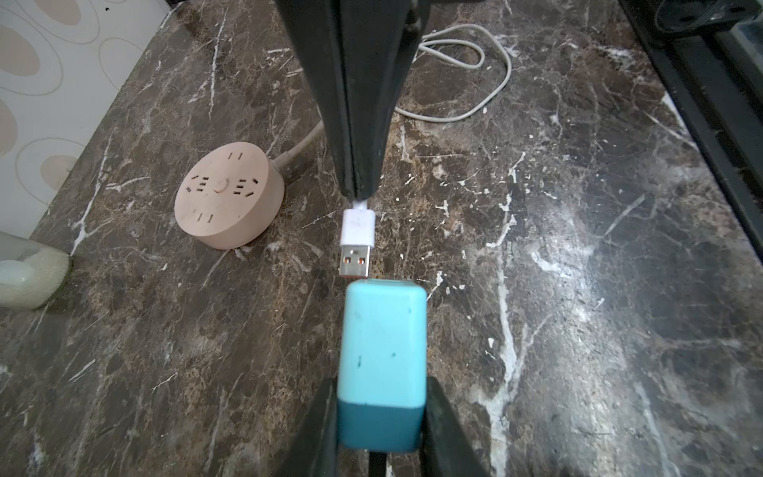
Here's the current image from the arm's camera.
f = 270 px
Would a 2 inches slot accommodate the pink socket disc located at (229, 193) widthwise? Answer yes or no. no
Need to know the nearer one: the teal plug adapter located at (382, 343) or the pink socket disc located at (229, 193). The teal plug adapter is nearer the lens.
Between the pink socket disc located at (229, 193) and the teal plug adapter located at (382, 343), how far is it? It's about 9.0 inches.
